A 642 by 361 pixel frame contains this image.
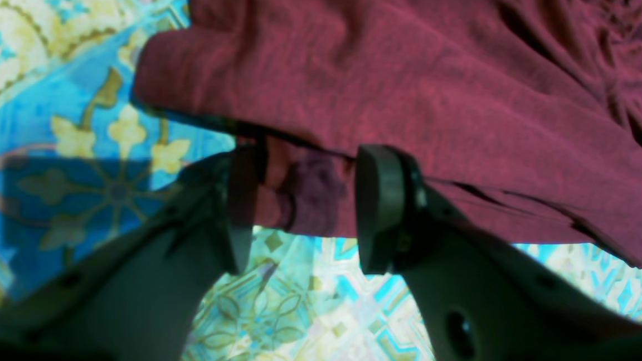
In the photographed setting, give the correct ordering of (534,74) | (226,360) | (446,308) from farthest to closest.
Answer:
1. (534,74)
2. (226,360)
3. (446,308)

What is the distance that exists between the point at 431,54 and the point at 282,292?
14.9cm

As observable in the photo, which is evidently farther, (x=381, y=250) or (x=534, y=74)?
(x=534, y=74)

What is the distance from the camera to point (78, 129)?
109 mm

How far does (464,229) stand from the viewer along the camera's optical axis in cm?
7.3

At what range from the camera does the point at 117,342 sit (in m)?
0.057

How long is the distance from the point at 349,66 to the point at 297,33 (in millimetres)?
30

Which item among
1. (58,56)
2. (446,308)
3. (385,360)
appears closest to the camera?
(446,308)

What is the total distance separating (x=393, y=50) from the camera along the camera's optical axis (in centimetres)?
15.7

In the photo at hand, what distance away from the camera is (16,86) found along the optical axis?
0.101 m

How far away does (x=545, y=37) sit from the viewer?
8.04 inches

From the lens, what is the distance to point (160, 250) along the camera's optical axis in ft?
0.228

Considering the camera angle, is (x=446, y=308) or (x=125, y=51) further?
(x=125, y=51)

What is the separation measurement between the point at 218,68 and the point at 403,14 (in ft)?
0.334

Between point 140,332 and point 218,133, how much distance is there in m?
0.082

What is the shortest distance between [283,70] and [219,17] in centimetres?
3.4

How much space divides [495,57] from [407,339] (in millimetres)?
186

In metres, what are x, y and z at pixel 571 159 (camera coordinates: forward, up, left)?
(0.212, 0.015, -0.174)

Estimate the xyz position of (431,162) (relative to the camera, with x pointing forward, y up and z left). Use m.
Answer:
(0.169, 0.010, -0.061)

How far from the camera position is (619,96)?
24.3cm

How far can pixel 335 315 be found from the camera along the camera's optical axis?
0.523 feet

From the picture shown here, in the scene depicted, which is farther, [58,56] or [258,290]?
[258,290]

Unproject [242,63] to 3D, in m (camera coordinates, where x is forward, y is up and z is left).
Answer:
(0.119, 0.046, 0.031)
